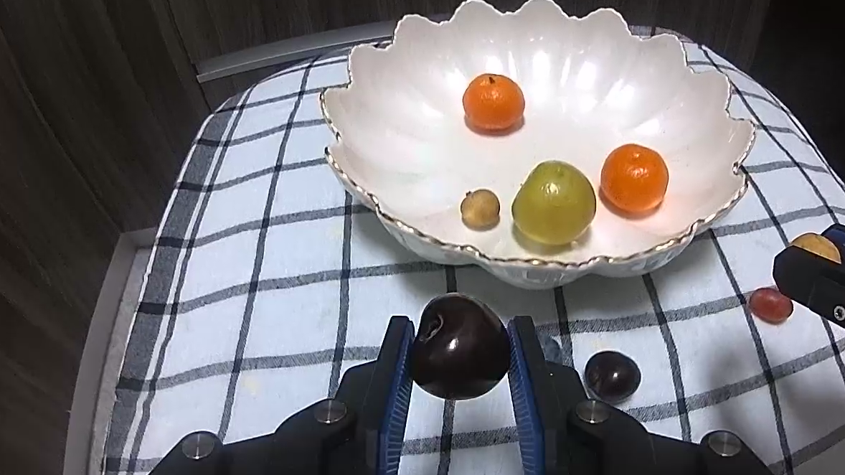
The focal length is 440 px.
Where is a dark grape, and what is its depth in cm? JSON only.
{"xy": [612, 373], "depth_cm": 19.0}
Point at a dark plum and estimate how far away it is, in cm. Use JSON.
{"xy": [458, 356], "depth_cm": 10.7}
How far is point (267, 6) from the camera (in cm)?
54.6
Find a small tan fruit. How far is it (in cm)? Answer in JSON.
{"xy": [480, 206], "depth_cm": 26.1}
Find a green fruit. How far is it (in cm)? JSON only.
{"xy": [551, 202], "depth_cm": 23.2}
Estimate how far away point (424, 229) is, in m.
0.254
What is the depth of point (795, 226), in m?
0.258
